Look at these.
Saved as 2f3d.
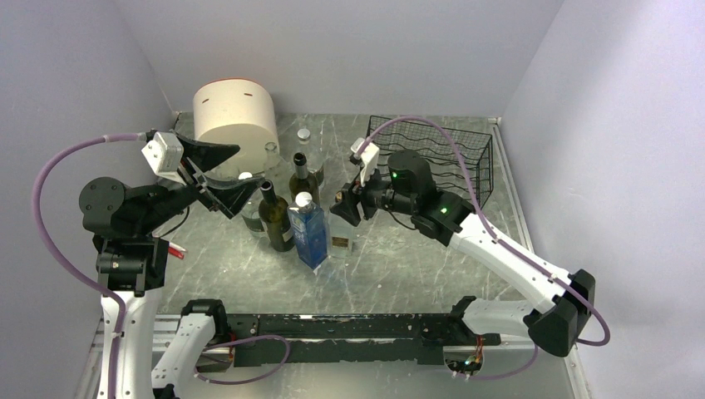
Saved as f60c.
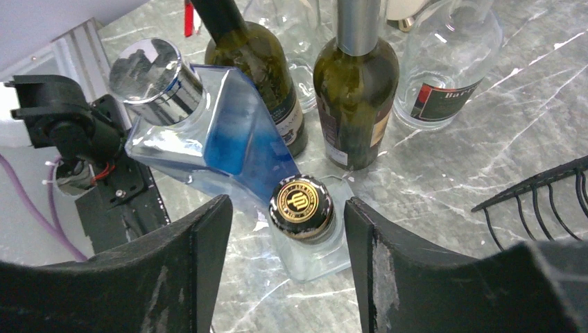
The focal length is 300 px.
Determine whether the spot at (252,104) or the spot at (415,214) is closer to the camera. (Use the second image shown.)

the spot at (252,104)

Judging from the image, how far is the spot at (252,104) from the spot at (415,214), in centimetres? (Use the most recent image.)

29.2 cm

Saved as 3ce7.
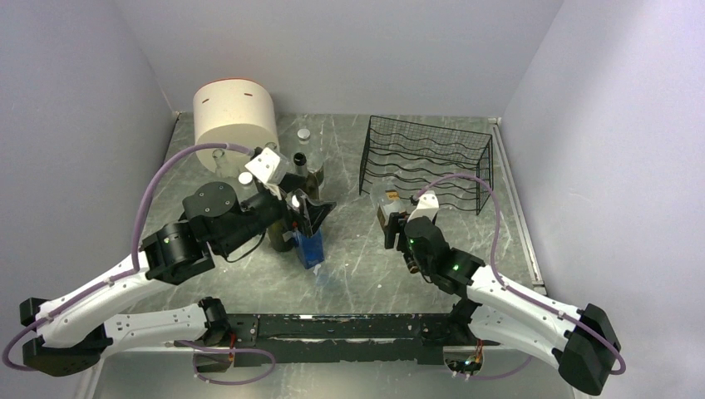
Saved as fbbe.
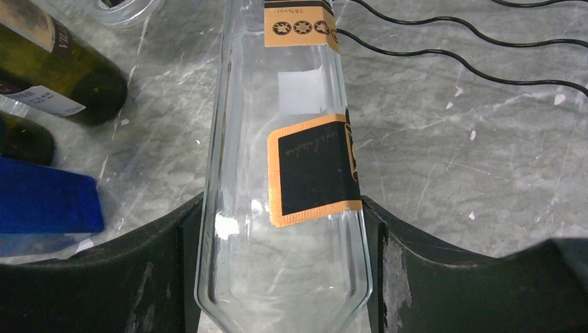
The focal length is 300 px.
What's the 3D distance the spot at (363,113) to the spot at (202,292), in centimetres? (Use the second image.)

19.7 cm

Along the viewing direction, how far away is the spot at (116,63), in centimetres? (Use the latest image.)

32.3 cm

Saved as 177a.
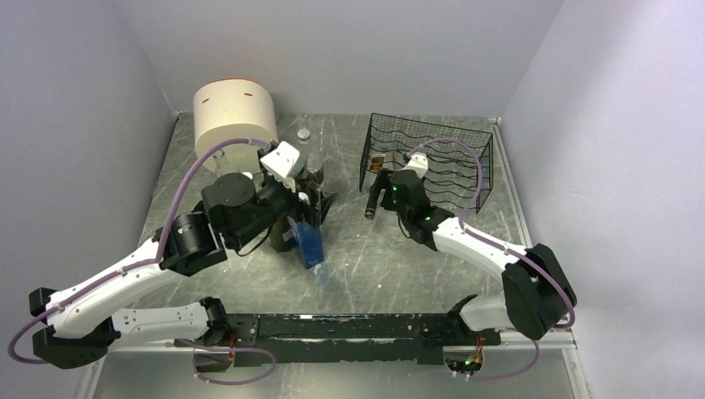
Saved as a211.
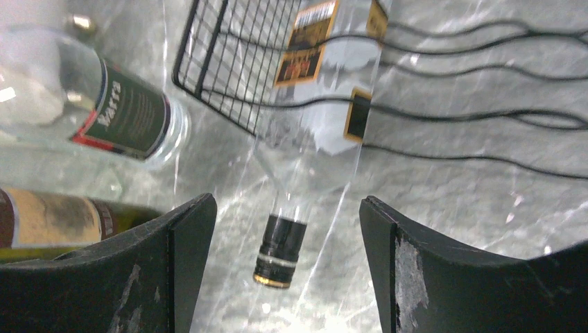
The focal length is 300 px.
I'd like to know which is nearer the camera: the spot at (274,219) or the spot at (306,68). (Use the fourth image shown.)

the spot at (274,219)

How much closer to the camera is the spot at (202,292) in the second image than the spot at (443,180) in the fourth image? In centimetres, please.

14.1 cm

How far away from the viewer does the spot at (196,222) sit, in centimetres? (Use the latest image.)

12.4 cm

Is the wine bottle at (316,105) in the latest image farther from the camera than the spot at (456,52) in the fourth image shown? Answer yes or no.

no

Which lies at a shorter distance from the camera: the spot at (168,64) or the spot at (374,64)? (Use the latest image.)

the spot at (374,64)

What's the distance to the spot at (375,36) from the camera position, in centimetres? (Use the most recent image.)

23.7 cm

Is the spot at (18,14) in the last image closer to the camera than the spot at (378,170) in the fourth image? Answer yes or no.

no

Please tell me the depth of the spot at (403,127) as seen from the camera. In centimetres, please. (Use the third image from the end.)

26.0 cm

